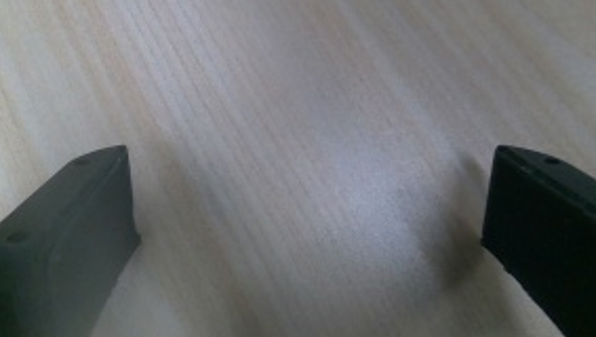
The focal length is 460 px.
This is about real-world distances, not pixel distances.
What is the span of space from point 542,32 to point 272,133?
7.1cm

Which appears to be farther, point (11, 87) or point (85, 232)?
point (11, 87)

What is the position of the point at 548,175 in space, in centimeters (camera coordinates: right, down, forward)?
(4.0, 0.1, 7.6)

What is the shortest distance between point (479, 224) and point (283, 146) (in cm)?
4.8

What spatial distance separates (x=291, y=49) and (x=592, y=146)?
7.4cm

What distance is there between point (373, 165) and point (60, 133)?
74 mm

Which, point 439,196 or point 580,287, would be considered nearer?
point 580,287

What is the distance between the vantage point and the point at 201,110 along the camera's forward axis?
10.7cm

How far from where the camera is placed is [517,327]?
4.09 inches

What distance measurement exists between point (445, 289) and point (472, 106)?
0.141 ft

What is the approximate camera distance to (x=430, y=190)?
0.11 meters

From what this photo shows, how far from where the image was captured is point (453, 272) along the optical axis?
0.345 ft

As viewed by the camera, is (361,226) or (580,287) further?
(361,226)

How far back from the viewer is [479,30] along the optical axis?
0.11m

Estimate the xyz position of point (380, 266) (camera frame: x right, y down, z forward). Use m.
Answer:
(0.018, 0.022, 0.104)

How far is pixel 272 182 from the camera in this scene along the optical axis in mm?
105

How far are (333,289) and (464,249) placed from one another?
1.21 inches

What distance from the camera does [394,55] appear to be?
0.11m

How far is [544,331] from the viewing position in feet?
0.34

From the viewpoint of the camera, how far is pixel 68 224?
0.210 feet

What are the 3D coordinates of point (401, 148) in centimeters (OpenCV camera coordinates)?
(2.4, -0.5, 10.8)
